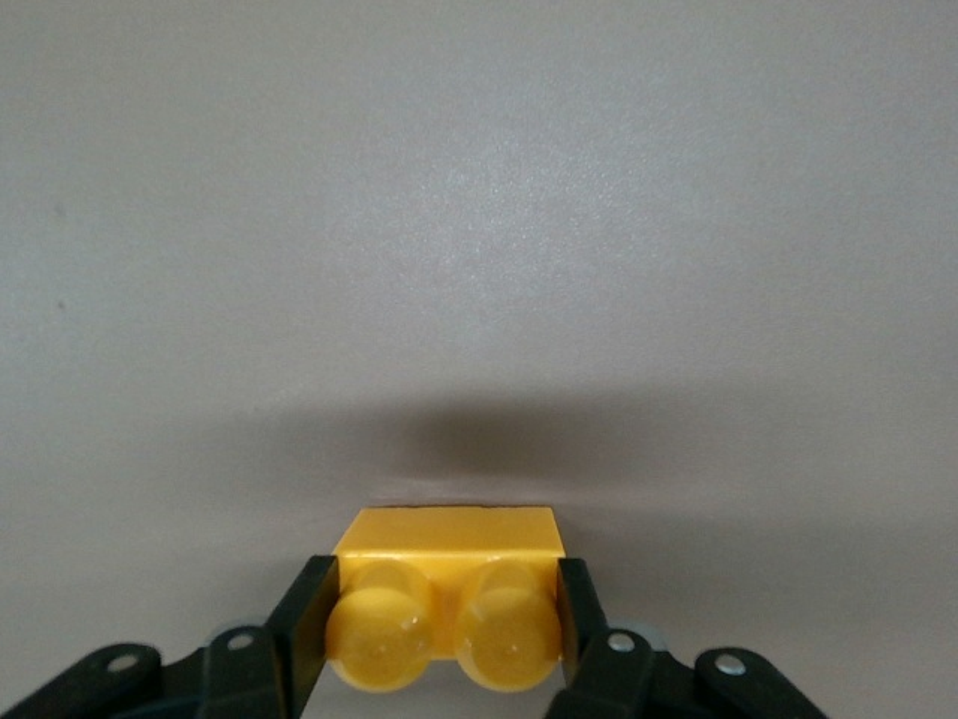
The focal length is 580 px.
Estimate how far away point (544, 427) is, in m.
0.189
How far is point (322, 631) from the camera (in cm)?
14.0
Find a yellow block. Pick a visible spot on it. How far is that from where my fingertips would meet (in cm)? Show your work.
Where the fingertips would meet: pixel (447, 585), depth ≈ 16.4 cm
Yellow block: pixel (440, 583), depth ≈ 14.8 cm
Ahead = object depth - fingertip depth = 14.8 - 16.4 = -1.6 cm
Right of the fingertips ≈ -0.1 cm
Down from the fingertips ≈ -0.7 cm
Straight-line distance = √(ahead² + right² + down²) = √((-1.6)² + (-0.1)² + (-0.7)²) = 1.7 cm
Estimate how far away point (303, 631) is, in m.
0.127
